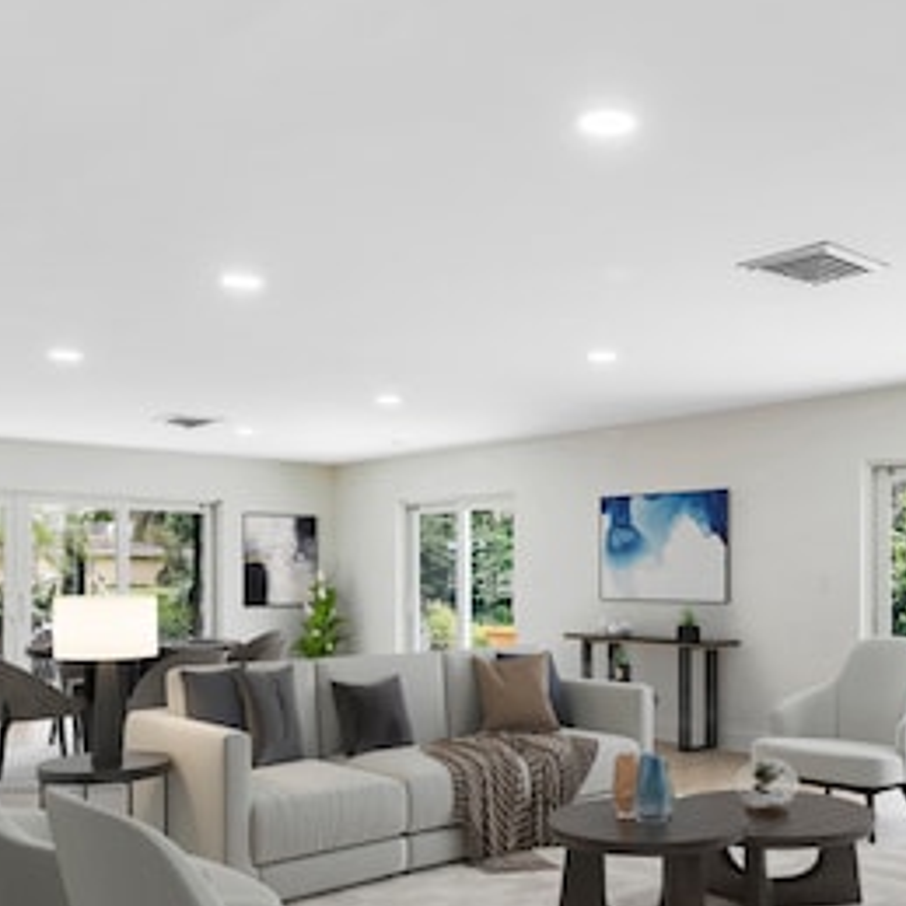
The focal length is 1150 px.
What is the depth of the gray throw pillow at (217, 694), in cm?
489.1
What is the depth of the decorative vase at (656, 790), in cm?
379.5
